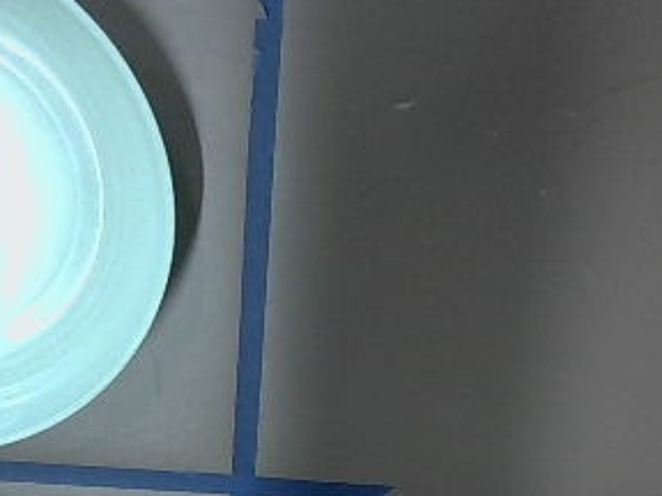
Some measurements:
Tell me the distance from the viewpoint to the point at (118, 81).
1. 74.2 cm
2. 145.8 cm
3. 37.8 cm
3. 37.8 cm
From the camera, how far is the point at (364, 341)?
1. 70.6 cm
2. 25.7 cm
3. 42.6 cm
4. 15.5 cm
3. 42.6 cm
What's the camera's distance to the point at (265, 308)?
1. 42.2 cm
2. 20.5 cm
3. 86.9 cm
1. 42.2 cm
